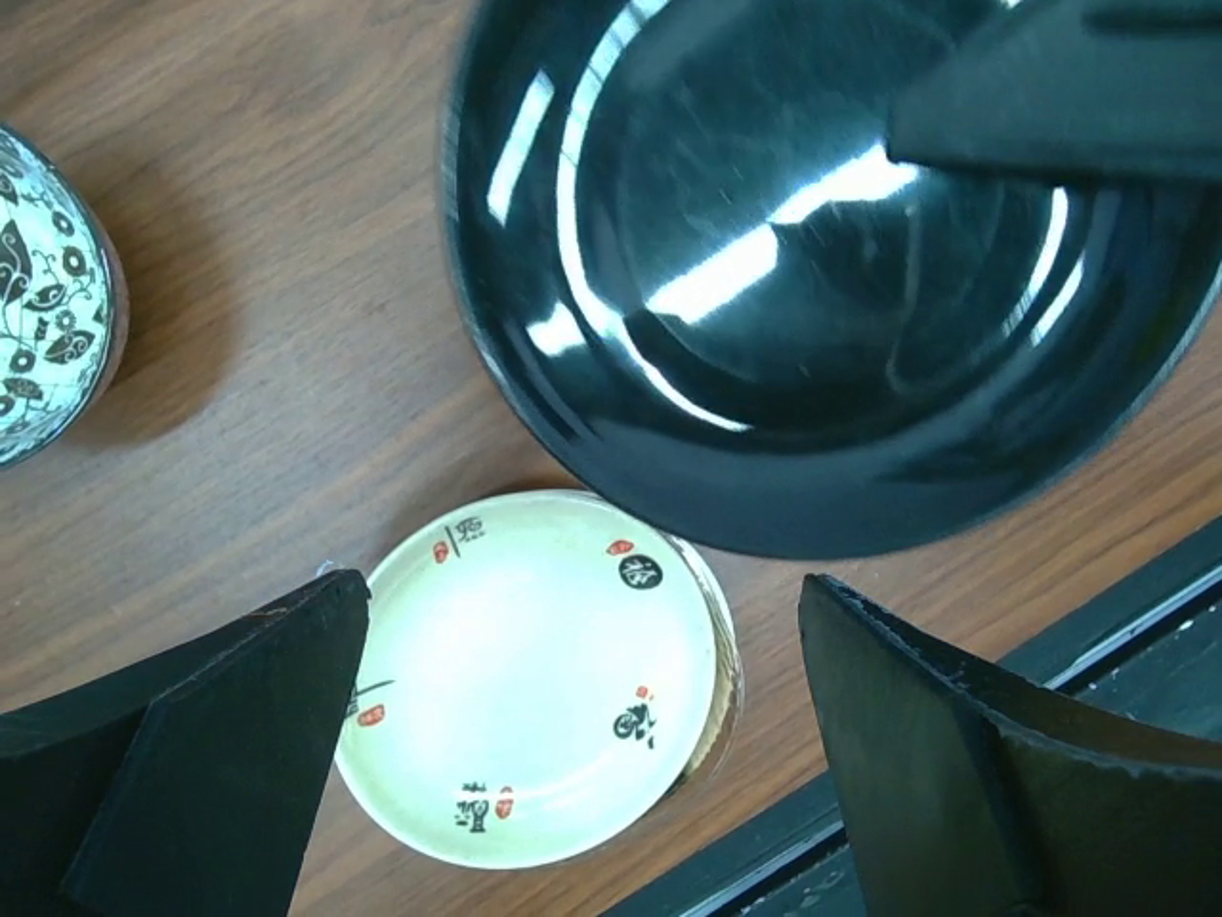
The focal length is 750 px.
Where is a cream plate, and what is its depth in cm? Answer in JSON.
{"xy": [527, 711], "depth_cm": 30.4}
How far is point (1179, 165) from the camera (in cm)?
12.0
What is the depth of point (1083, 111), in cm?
12.5
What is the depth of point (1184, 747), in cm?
6.9
